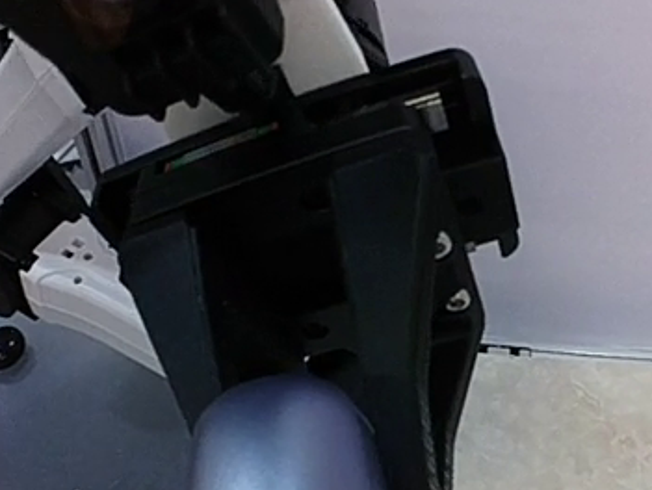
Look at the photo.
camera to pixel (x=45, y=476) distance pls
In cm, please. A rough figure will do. Roughly 47 centimetres.
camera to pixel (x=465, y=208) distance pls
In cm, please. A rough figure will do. Roughly 16 centimetres.
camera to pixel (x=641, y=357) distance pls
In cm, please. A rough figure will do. Roughly 54 centimetres.
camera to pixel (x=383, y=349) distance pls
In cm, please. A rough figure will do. Roughly 11 centimetres.
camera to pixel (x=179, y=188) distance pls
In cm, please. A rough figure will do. Roughly 14 centimetres.
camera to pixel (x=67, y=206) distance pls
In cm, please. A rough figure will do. Roughly 40 centimetres.
